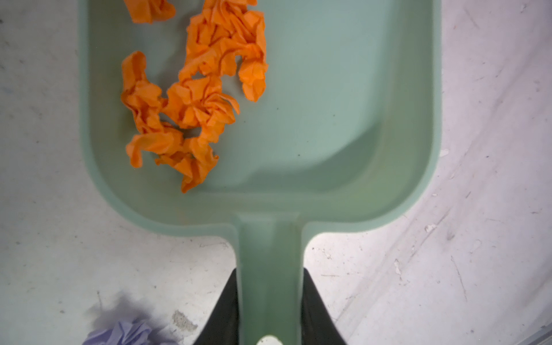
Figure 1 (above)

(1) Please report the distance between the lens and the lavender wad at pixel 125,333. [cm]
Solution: Maybe 10.8 centimetres.
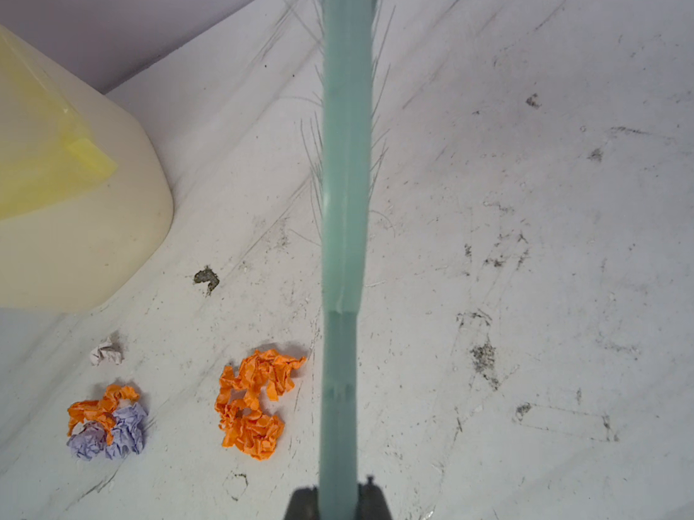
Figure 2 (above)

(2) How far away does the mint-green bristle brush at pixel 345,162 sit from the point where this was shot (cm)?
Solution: Somewhere near 9.4 centimetres.
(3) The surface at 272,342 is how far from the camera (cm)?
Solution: 35.0 centimetres, roughly.
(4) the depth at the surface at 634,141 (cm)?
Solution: Maybe 26.9 centimetres.
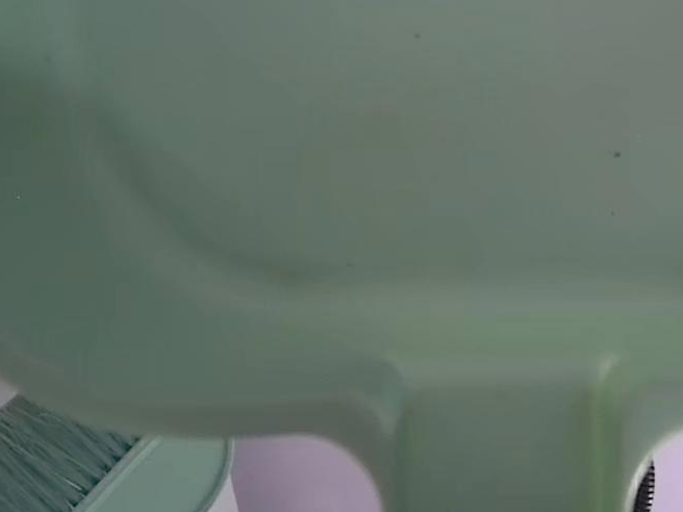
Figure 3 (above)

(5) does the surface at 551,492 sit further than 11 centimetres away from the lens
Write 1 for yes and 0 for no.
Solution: 0
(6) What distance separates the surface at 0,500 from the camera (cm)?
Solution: 41.9 centimetres, roughly.
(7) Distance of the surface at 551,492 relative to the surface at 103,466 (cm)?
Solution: approx 39.3 centimetres
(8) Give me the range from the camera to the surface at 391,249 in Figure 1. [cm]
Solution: It's roughly 13.0 centimetres from the lens.
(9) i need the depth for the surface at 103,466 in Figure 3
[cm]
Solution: Around 43.0 centimetres.
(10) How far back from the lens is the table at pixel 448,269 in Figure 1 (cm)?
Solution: 13.9 centimetres from the camera.
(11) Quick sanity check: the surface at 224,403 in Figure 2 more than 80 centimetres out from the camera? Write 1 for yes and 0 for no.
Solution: 0
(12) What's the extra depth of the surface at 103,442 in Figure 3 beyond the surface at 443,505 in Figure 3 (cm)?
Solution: About 35.6 centimetres.
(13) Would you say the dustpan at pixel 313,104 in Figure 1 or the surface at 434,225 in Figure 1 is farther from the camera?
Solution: The surface at 434,225 in Figure 1 sits farther back.
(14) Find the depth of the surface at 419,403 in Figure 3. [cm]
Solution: 7.4 centimetres, roughly.
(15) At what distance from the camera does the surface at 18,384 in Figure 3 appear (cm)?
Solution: 8.4 centimetres, roughly.
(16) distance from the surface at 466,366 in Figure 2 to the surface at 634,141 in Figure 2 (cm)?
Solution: They're about 16.7 centimetres apart.
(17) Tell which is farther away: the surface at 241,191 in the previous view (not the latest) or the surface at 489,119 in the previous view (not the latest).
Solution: That's the surface at 241,191 in the previous view (not the latest).
